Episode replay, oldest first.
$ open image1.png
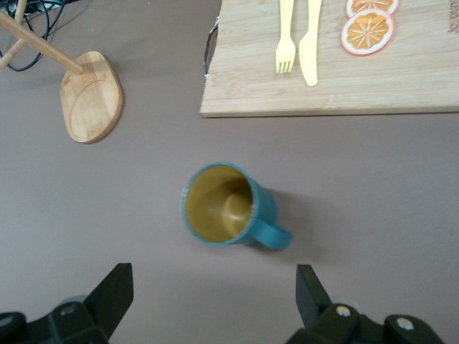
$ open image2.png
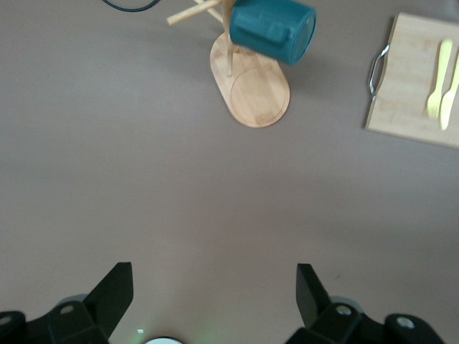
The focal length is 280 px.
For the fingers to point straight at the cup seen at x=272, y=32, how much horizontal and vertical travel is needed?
6.2 cm to the right, 22.6 cm up
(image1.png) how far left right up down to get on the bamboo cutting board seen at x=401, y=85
20.2 cm to the right, 15.0 cm up
